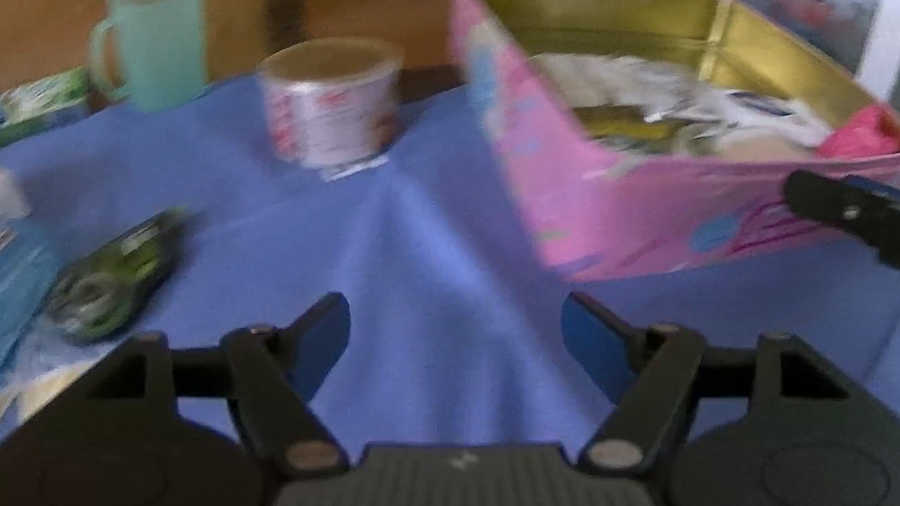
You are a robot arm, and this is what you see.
(1) Find the blue-covered table. Give the pixel, then the depth in cm.
Solution: [424, 234], 24.1 cm
(2) Where in the image do you see the mint-green plastic mug, and how far from the camera (in cm)?
Solution: [153, 42], 33.1 cm
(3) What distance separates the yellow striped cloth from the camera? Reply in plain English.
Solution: This photo doesn't show any yellow striped cloth.
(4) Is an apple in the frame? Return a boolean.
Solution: False
